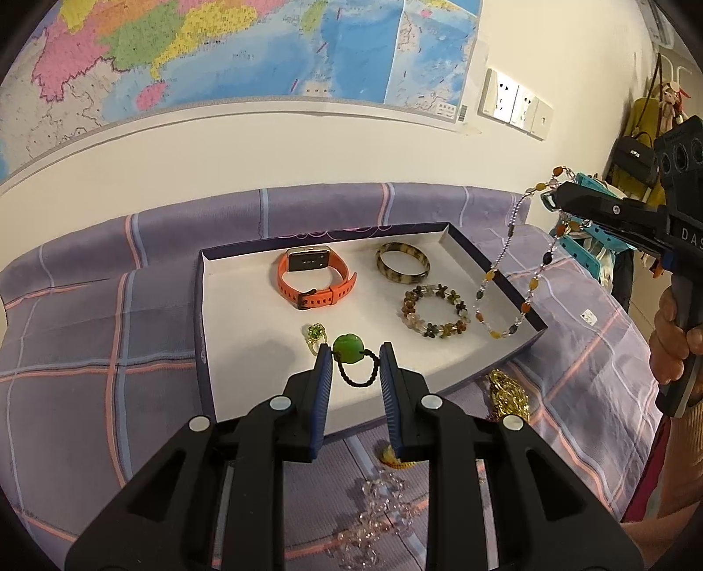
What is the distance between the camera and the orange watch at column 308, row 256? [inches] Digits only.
10.1

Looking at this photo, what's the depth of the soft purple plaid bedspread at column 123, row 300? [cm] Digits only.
19.1

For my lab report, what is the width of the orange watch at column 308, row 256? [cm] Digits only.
6.9

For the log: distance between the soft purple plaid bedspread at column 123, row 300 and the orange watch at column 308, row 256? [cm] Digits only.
19.6

